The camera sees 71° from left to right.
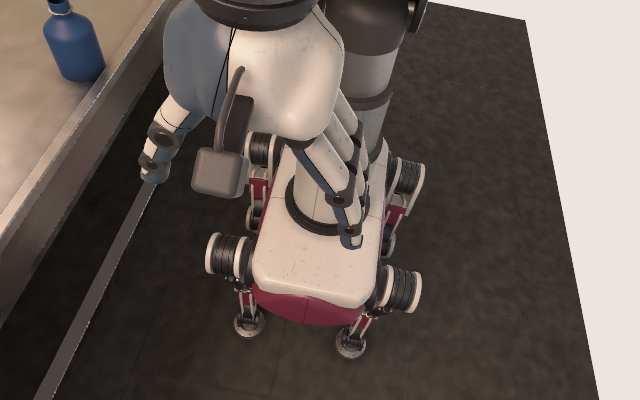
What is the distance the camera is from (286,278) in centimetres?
91.7

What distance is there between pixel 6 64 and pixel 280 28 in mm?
770

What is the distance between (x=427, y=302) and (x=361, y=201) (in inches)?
51.72

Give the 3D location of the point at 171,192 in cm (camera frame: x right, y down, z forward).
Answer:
(-55.0, -2.8, 167.8)

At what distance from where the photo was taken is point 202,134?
73.31 inches

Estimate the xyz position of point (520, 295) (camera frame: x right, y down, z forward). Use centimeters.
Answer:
(70.2, 33.4, 158.7)

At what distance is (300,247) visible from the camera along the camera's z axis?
962mm

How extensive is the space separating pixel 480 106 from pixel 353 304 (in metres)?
1.56

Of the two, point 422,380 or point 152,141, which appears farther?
point 422,380

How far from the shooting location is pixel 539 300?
5.197ft

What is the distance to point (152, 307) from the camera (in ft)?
4.65

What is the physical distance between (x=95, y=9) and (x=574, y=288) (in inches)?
66.47

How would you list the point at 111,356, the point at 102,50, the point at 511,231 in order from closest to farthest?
1. the point at 102,50
2. the point at 111,356
3. the point at 511,231

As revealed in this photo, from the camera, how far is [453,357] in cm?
143.1

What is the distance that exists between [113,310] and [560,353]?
143.3 centimetres

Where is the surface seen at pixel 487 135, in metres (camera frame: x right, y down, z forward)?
(0.756, -0.291, 2.047)

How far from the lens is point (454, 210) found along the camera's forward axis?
177.5cm

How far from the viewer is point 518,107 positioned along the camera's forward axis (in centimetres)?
218.6

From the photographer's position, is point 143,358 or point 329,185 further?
point 143,358

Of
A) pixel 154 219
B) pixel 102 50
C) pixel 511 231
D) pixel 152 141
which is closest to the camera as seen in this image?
pixel 152 141

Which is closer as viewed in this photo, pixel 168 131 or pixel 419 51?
pixel 168 131

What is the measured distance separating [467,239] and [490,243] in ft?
0.29

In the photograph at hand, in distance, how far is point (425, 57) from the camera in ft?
7.67
